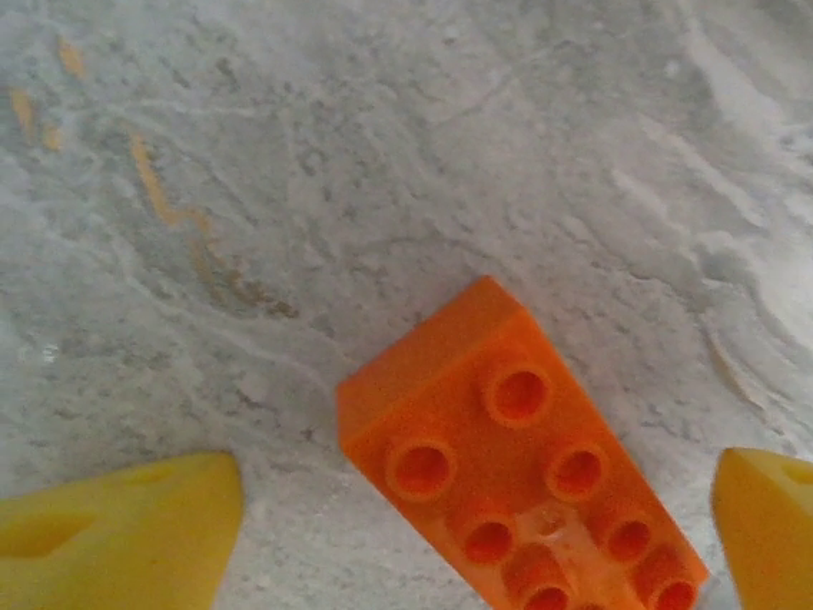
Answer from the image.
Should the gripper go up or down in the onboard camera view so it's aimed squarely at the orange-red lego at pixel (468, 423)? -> In my own camera frame, to point at the orange-red lego I have to go up.
